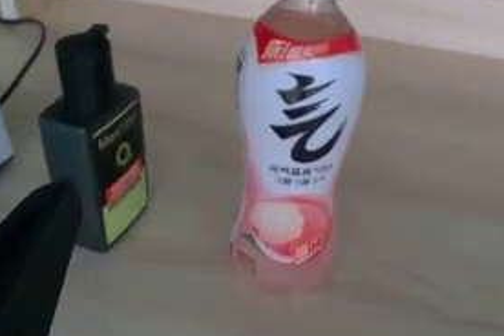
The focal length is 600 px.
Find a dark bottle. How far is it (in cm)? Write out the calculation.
Pixel: (101, 147)
Endpoints: (80, 33), (107, 251)
Size in the image = √((107 - 80)² + (251 - 33)²) = 220 px
True size ≈ 14.0 cm
Distance from the camera = focal length × true size / size in the image = 600 × 14.0 / 220 = 38.2 cm
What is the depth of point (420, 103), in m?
0.581
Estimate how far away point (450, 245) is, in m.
0.438
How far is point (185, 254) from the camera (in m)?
0.413
